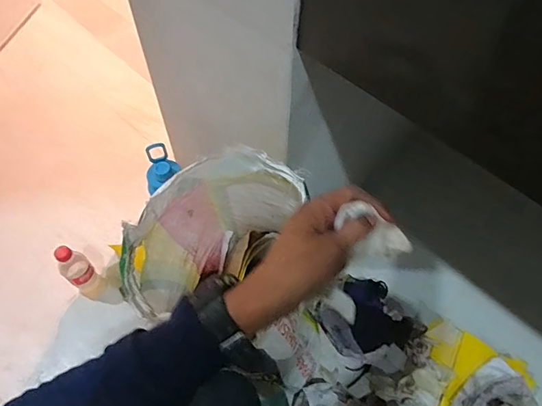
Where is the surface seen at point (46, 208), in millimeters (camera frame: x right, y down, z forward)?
(-564, 15, 1084)

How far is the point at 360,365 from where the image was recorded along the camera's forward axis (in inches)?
35.08

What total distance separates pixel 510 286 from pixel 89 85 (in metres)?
1.23

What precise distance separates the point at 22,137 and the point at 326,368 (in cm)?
100.7

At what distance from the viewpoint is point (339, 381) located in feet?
2.86

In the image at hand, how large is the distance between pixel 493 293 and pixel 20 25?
1.64 metres

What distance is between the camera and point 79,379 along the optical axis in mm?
350

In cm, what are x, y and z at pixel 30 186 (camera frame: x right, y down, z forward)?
(-62.2, -4.2, 111.8)

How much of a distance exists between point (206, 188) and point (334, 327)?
405 millimetres

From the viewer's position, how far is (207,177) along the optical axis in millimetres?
654

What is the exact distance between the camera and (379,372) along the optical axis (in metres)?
0.89

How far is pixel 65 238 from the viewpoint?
41.03 inches

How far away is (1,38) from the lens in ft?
4.58

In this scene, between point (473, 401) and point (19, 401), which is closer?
point (19, 401)

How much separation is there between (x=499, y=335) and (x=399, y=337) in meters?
0.23

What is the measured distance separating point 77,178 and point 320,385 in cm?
79.0

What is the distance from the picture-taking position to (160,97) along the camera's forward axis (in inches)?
36.71

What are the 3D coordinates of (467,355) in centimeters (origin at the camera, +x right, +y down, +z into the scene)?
(39.1, 30.4, 86.2)

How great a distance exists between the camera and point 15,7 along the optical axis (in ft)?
4.64

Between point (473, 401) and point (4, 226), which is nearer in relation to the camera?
point (473, 401)

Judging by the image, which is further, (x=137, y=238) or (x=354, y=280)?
(x=354, y=280)

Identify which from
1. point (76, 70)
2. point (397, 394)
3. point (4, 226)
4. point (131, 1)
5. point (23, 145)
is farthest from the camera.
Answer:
point (76, 70)

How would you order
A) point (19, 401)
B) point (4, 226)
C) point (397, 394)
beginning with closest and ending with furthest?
1. point (19, 401)
2. point (397, 394)
3. point (4, 226)
